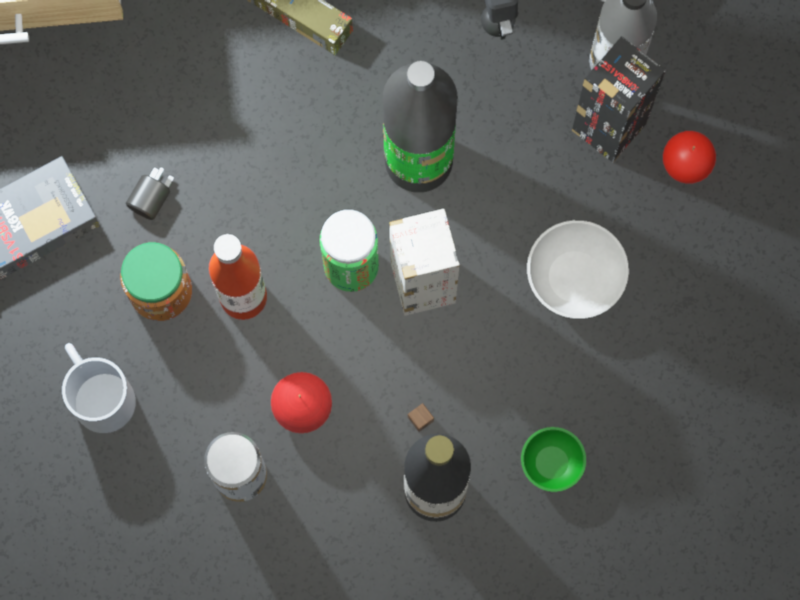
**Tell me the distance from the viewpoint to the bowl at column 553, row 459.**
2.42 metres

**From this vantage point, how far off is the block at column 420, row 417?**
2.41 metres

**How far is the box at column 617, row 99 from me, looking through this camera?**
2.33 metres

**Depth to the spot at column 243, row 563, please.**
2.39 metres

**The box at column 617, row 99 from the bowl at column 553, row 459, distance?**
0.45 metres

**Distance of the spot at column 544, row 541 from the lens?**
2.40 metres

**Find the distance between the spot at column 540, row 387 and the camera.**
2.45 metres

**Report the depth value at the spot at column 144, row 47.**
2.56 metres

